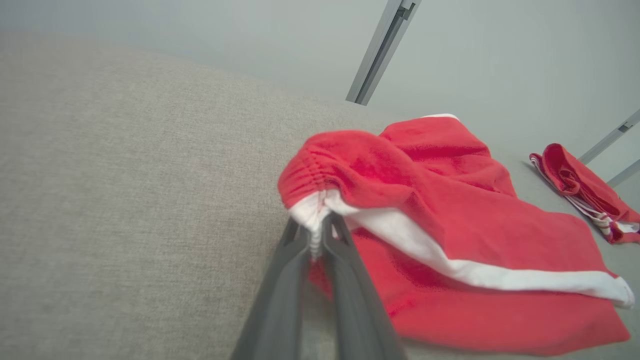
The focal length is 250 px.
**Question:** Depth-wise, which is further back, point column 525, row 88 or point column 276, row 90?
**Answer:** Point column 525, row 88

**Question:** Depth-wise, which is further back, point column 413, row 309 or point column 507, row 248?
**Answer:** Point column 507, row 248

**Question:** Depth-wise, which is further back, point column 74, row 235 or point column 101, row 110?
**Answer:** Point column 101, row 110

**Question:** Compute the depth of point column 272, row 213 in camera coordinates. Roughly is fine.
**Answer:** Around 161 mm

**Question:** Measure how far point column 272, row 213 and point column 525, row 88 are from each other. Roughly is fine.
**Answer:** Around 881 mm

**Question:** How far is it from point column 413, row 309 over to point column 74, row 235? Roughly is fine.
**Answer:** Around 174 mm

